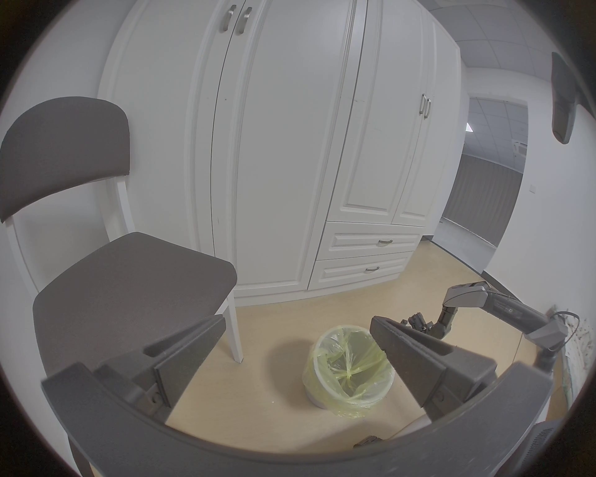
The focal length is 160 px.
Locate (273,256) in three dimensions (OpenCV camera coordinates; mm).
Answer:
(-93, 63, 609)

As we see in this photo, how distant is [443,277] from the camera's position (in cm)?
119.6

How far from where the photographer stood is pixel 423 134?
21.58 inches

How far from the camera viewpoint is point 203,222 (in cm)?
45.6

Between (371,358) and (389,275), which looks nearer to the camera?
(371,358)

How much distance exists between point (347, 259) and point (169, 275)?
70.5 cm

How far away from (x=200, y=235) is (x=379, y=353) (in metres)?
0.658

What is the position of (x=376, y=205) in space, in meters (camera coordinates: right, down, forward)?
(0.342, -0.150, 0.655)

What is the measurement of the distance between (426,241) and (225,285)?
272.0 centimetres

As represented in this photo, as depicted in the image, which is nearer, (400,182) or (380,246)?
(400,182)

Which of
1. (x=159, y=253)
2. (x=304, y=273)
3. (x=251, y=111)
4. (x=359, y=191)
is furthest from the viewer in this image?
(x=304, y=273)

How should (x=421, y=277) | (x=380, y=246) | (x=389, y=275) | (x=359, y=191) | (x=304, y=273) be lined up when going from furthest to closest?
(x=421, y=277)
(x=389, y=275)
(x=380, y=246)
(x=304, y=273)
(x=359, y=191)

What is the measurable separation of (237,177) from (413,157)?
75.4 centimetres

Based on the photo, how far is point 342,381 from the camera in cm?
36.6

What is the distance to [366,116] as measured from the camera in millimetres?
446

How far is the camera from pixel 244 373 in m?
0.446

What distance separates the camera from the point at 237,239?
52.5 cm

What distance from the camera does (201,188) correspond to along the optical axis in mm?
406

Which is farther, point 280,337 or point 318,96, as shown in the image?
point 280,337

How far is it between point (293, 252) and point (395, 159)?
1.899ft

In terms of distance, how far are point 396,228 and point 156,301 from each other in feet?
3.145

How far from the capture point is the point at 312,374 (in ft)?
1.032

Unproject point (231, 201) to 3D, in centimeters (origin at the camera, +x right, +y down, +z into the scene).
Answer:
(-19.9, -11.5, 45.6)
